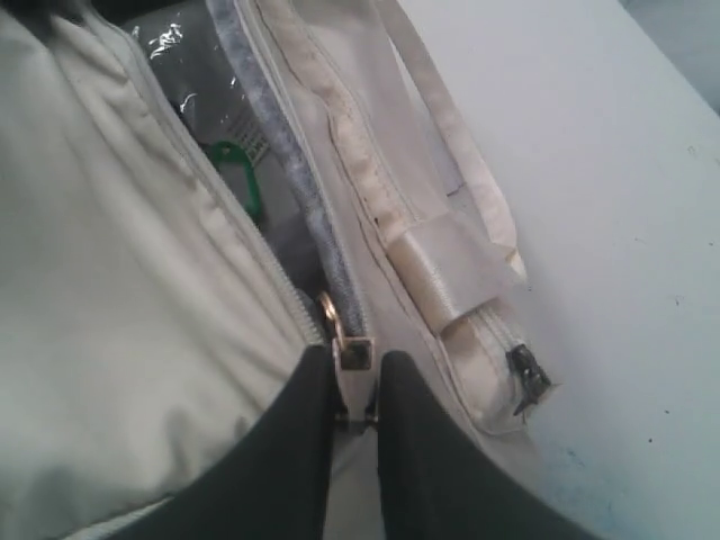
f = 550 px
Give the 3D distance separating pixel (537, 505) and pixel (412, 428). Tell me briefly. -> Straight-line distance, pixel (537, 505) to pixel (412, 428): 0.023 metres.
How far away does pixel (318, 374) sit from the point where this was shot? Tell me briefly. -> Along the camera's viewing axis, pixel (318, 374) is 0.103 metres out.
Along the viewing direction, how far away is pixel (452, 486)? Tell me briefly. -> The estimated depth of pixel (452, 486) from the camera is 0.071 metres.
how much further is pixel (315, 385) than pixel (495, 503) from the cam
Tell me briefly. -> In this image, pixel (315, 385) is behind pixel (495, 503) by roughly 0.031 metres.
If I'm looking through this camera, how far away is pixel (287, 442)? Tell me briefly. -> The estimated depth of pixel (287, 442) from the camera is 0.080 metres.
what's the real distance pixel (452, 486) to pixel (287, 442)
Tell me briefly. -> Between pixel (452, 486) and pixel (287, 442), the distance is 0.024 metres.
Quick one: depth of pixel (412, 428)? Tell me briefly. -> Seen from the camera, pixel (412, 428) lies at a depth of 0.086 metres.
